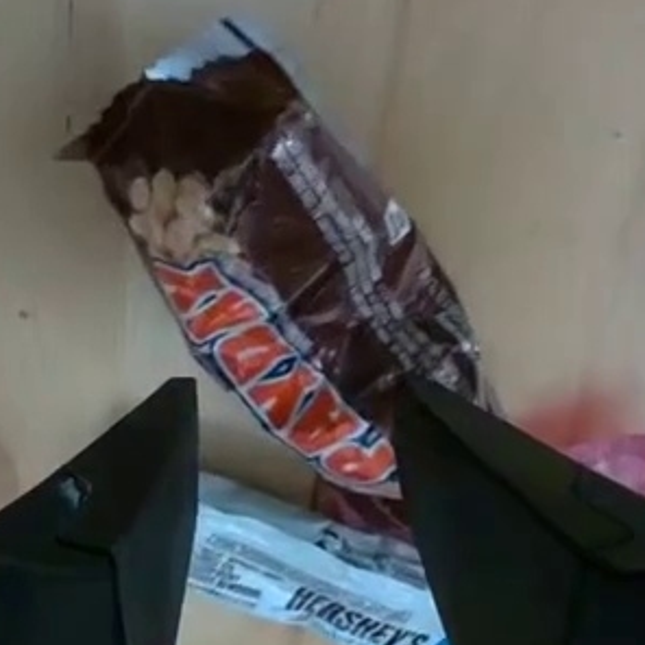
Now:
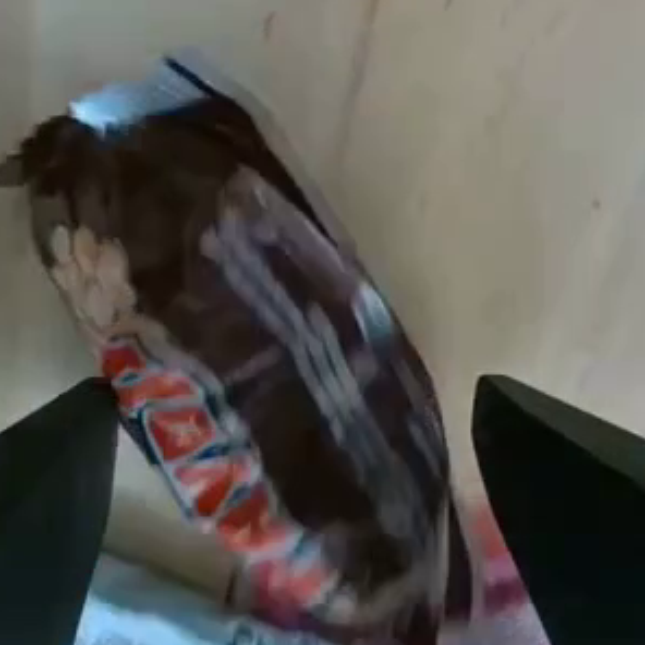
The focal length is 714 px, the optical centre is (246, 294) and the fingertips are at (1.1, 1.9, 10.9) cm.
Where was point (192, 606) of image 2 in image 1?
[283, 512]
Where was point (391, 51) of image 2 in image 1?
[426, 19]
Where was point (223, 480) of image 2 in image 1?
[291, 392]
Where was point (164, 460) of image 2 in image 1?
[238, 385]
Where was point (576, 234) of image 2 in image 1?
[600, 161]
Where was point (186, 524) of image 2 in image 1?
[265, 437]
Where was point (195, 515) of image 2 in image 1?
[271, 428]
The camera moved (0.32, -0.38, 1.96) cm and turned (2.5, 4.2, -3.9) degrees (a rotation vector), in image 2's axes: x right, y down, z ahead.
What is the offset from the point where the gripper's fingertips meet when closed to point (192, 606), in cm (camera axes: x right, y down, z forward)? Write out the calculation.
In image 1: (283, 512)
Lens distortion: small
Corrected for the turn = (283, 512) rotated by (-2.5, -4.2, 3.9) degrees = (215, 547)
Shift in y = 547 − 606 = -59 px
Pixels from centre = 547 − 294 = 253 px
Depth = (focal length × move down − pixels from centre × move ahead) / shift = (714 × (-0.38) − 253 × 1.96) / (-59) = (-271.32 − 495.88) / (-59) = -767.2 / (-59) = 13.0 cm
Right of the camera = (x − centre x) × depth / focal length = (192 − 246) × 13.0 / 714 = -1.0 cm
Down from the camera = (y − centre y) × depth / focal length = (606 − 294) × 13.0 / 714 = 5.7 cm
Offset = (right, down, depth) − fingertips = (-1.0, 5.7, 13.0) − (1.1, 1.9, 10.9) = (-2.1, 3.8, 2.1) cm
Between the fingers? no
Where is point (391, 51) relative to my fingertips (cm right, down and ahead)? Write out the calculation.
In image 1: (426, 19)
Lens distortion: small
Corrected for the turn = (426, 19) rotated by (-2.5, -4.2, 3.9) degrees = (386, 69)
Shift in y = 69 − 51 = 18 px
Pixels from centre = 69 − 294 = -225 px
Depth = (focal length × move down − pixels from centre × move ahead) / shift = (714 × (-0.38) − (-225) × 1.96) / 18 = (-271.32 − (-441)) / 18 = 169.68 / 18 = 9.4 cm
Right of the camera = (x − centre x) × depth / focal length = (391 − 246) × 9.4 / 714 = 1.9 cm
Down from the camera = (y − centre y) × depth / focal length = (51 − 294) × 9.4 / 714 = -3.2 cm
Offset = (right, down, depth) − fingertips = (1.9, -3.2, 9.4) − (1.1, 1.9, 10.9) = (0.8, -5.1, -1.5) cm
Between the fingers? no
